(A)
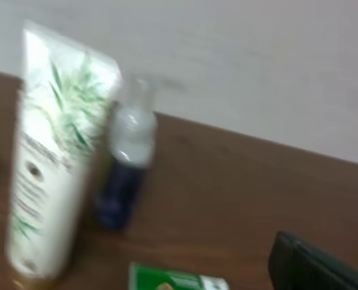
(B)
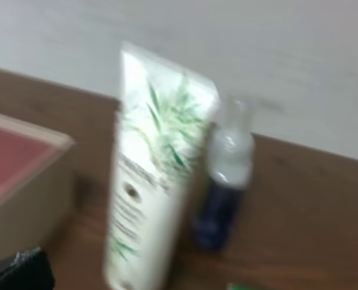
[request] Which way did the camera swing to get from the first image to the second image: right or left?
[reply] left
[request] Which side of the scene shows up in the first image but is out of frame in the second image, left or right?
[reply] right
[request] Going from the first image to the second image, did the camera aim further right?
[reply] no
